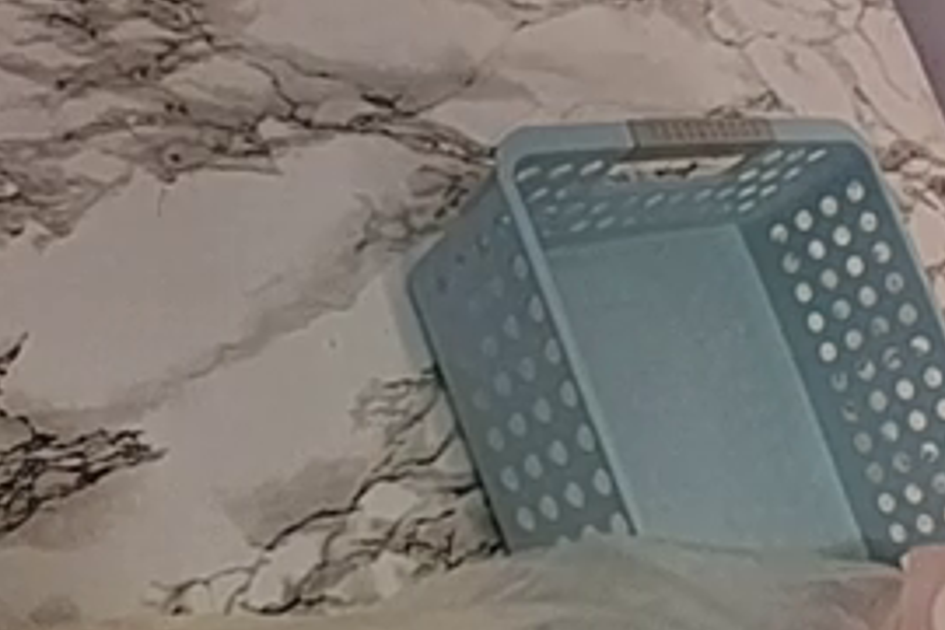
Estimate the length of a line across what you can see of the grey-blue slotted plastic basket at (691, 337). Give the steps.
Real size ≈ 17.2 cm
Opposite edges: (717, 120), (717, 544)
Apparent size = 544 − 120 = 424 px
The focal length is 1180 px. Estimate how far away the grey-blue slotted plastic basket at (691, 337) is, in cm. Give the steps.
Distance = focal length × real size ÷ apparent size = 1180 × 17.2 ÷ 424 = 47.9 cm
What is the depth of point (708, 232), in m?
0.539
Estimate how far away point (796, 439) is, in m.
0.536
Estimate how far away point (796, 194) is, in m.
0.526
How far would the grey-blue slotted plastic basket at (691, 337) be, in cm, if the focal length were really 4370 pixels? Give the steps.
Distance = focal length × real size ÷ apparent size = 4370 × 17.2 ÷ 424 = 177.3 cm
